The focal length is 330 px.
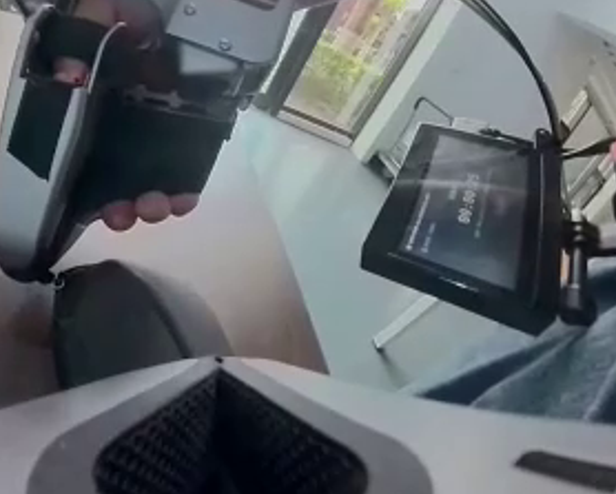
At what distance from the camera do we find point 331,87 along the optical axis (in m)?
3.00

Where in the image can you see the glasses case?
(127, 326)

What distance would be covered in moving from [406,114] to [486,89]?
1.01 m

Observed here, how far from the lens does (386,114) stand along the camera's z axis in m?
3.03

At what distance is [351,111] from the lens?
3.24m

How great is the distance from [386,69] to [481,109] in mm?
1150

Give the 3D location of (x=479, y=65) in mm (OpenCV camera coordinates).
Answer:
(1773, -1684, 2992)

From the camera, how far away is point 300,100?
117.25 inches

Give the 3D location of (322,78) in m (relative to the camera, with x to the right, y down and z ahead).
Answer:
(0.190, -1.535, 2.901)

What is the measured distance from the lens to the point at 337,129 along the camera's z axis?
3317 mm

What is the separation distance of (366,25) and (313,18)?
52.8 cm

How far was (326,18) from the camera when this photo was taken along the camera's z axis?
99.92 inches

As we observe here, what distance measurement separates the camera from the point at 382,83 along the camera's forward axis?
120.81 inches

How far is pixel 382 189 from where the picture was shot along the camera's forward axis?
117.31 inches
